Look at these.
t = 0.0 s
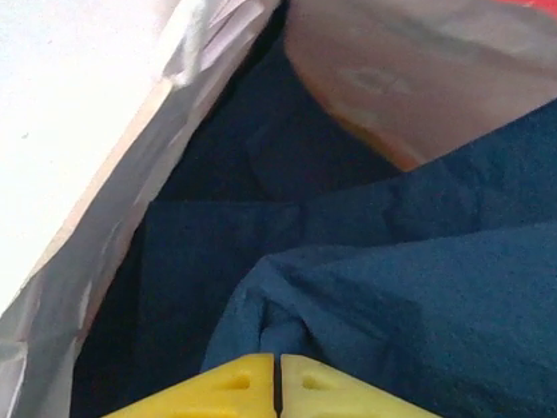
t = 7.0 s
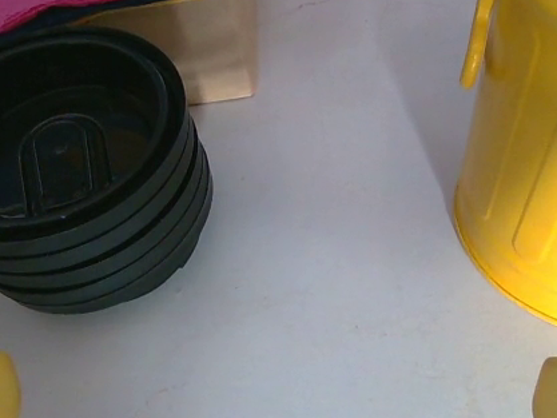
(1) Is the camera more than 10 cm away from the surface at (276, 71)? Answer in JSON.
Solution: {"result": true}
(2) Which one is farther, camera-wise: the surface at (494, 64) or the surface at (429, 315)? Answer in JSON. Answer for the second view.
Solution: {"result": "surface at (429, 315)"}
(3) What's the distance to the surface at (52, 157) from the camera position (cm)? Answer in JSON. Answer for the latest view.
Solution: {"result_cm": 17.3}
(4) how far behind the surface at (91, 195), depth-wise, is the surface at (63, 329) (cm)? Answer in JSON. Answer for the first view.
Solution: {"result_cm": 2.9}
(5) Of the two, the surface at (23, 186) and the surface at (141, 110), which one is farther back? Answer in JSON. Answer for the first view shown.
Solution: {"result": "surface at (23, 186)"}
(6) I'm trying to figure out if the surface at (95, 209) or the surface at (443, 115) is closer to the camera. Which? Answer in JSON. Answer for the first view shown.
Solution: {"result": "surface at (95, 209)"}
